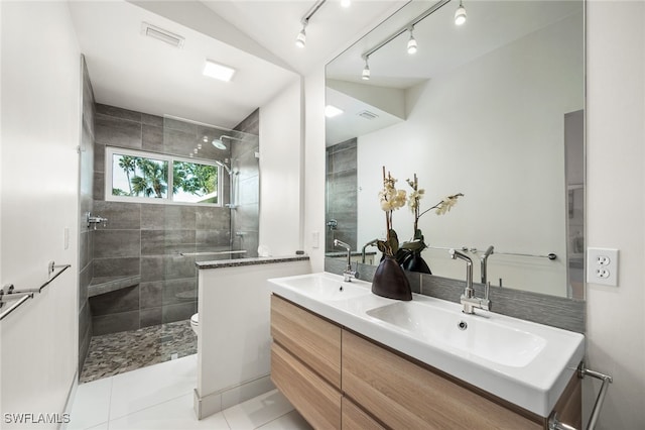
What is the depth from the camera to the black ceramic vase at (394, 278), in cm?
136.6
